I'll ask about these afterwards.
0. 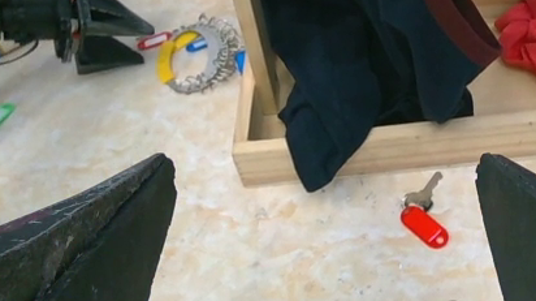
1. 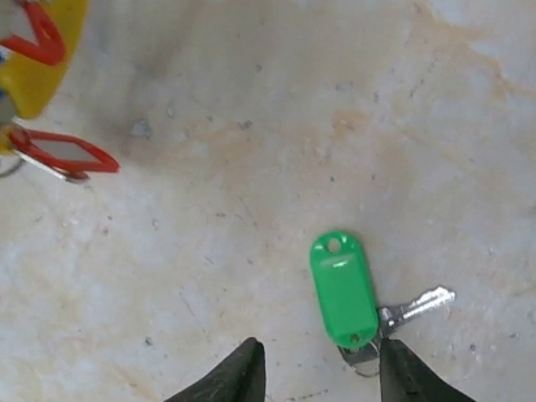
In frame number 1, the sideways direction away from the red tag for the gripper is right.
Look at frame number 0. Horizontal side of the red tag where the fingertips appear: left
